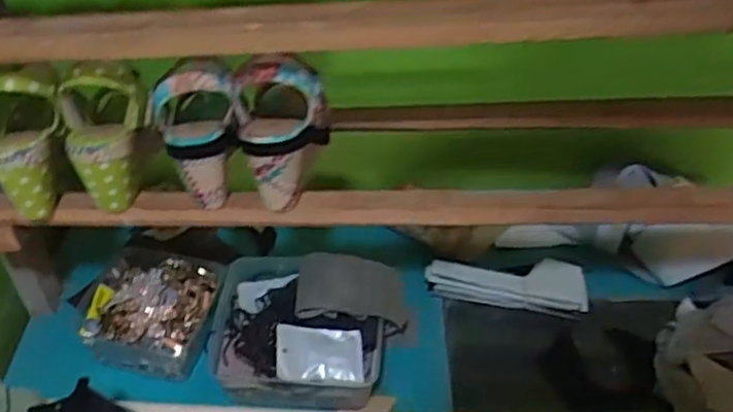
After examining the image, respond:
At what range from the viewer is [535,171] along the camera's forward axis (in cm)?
106.4

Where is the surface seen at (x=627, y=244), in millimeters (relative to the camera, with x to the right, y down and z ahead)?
(341, 56, 980)

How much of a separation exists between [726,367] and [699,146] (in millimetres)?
355

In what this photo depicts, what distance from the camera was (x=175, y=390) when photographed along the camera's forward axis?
31.23 inches

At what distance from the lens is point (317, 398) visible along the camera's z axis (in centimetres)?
76.7

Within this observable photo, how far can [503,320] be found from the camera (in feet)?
2.97

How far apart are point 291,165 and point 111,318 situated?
0.34 m

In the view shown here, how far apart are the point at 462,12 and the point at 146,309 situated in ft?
1.63

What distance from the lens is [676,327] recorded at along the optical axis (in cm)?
84.9

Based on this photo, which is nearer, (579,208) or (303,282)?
(579,208)

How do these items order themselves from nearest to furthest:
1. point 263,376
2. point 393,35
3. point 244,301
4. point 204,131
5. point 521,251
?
point 393,35 < point 204,131 < point 263,376 < point 244,301 < point 521,251

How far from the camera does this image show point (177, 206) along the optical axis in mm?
684

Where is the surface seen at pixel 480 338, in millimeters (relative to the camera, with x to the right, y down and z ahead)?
(143, 172, 901)

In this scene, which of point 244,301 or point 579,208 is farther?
point 244,301

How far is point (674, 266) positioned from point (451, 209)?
412mm

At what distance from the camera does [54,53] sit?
0.55 meters

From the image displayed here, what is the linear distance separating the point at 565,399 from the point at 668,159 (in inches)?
15.77

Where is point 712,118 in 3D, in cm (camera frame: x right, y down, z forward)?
(37.2, -9.1, 83.5)

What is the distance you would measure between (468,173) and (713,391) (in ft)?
1.40

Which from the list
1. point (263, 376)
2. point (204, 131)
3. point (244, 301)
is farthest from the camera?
point (244, 301)

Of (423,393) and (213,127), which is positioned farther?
(423,393)

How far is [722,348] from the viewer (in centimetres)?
82.7

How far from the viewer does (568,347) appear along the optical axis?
2.899 feet
